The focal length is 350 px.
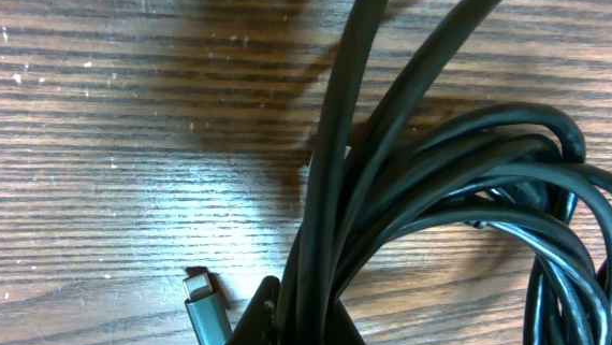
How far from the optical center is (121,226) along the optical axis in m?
0.106

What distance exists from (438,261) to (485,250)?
1.8cm

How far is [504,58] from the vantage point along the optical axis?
0.097m

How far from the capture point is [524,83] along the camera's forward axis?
0.330 ft

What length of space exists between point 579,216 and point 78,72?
169mm

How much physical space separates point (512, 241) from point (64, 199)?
0.495 feet

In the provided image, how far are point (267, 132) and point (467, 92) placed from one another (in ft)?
0.191

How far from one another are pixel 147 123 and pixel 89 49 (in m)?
0.021

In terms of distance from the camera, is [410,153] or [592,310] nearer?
[410,153]

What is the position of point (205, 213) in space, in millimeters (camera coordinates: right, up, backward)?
(-31, -13, -107)

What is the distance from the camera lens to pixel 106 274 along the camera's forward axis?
0.373 feet

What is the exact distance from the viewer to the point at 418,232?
12.2cm

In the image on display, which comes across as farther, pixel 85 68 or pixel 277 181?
pixel 277 181

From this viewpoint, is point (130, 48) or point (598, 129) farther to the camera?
point (598, 129)

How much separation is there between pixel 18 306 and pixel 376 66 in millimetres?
139

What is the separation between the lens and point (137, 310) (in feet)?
0.402

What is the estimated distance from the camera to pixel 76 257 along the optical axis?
109mm

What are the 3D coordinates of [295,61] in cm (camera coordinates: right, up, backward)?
(-0.3, 2.9, -9.0)

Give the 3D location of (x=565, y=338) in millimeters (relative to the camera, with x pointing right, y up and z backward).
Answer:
(95, -60, -127)

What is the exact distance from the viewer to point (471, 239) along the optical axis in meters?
0.126

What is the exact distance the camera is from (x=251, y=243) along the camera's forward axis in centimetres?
11.5
